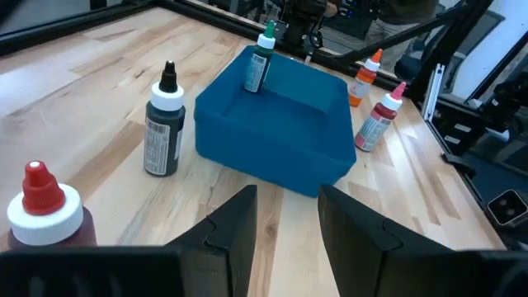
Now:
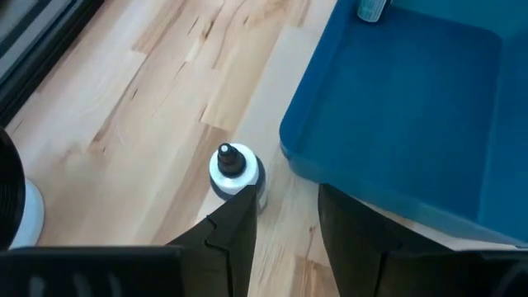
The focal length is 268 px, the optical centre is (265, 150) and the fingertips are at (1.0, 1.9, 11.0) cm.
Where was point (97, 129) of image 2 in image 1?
[17, 108]
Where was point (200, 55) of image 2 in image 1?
[131, 85]
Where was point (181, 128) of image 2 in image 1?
[107, 120]
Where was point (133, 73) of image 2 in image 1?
[66, 83]
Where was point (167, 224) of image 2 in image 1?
[81, 175]
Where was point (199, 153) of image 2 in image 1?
[121, 135]
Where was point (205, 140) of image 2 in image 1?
[127, 129]
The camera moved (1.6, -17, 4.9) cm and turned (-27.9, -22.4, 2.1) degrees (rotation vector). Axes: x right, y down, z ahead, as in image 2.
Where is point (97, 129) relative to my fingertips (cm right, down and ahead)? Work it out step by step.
Match in image 1: (17, 108)
Lens distortion: small
Without the rotation = (17, 108) rotated by (27.9, 22.4, -2.1) degrees = (137, -11)
Parallax in y = -11 - 129 = -140 px
Pixels from centre = -11 - 150 = -161 px
Depth = (focal length · move down - pixels from centre · move ahead) / parallax = (268 · (-17) - (-161) · 4.9) / (-140) = (-4556 - (-788.9)) / (-140) = -3767.1 / (-140) = 26.9 cm
Right of the camera ≈ -17.0 cm
Down from the camera ≈ -2.2 cm
Offset = (right, down, depth) - fingertips = (-17.0, -2.2, 26.9) - (1.0, 1.9, 11.0) = (-18.0, -4.1, 15.9) cm
Would closing now pinch that exact spot? no
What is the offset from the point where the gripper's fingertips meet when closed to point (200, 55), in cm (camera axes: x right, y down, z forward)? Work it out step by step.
Match in image 1: (131, 85)
Lens distortion: small
Without the rotation = (131, 85) rotated by (27.9, 22.4, -2.1) degrees = (224, -63)
Parallax in y = -63 - 55 = -118 px
Pixels from centre = -63 - 150 = -213 px
Depth = (focal length · move down - pixels from centre · move ahead) / parallax = (268 · (-17) - (-213) · 4.9) / (-118) = (-4556 - (-1043.7)) / (-118) = -3512.3 / (-118) = 29.8 cm
Right of the camera = (x - centre x) · depth / focal length = (200 - 265) · 29.8 / 268 = -7.2 cm
Down from the camera = (y - centre y) · depth / focal length = (55 - 150) · 29.8 / 268 = -10.6 cm
Offset = (right, down, depth) - fingertips = (-7.2, -10.6, 29.8) - (1.0, 1.9, 11.0) = (-8.2, -12.5, 18.8) cm
Would closing now pinch that exact spot? no
